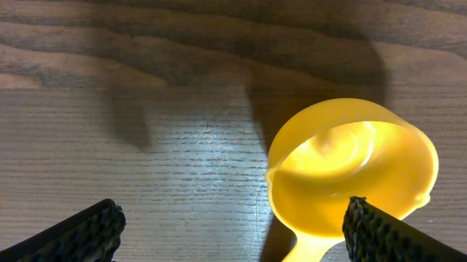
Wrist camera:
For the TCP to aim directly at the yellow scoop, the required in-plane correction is 5.6 centimeters to the right and 1.2 centimeters up.
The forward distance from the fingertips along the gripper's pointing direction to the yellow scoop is 3.0 centimeters.
